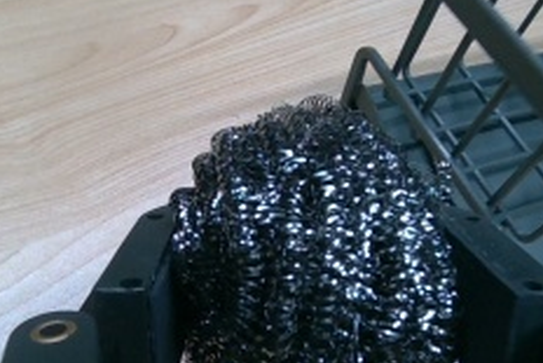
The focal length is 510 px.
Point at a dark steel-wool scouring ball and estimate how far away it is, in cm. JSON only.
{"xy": [314, 265], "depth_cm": 7.2}
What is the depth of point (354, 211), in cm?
7.6
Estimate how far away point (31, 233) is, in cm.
19.3
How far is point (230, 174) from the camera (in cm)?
8.0
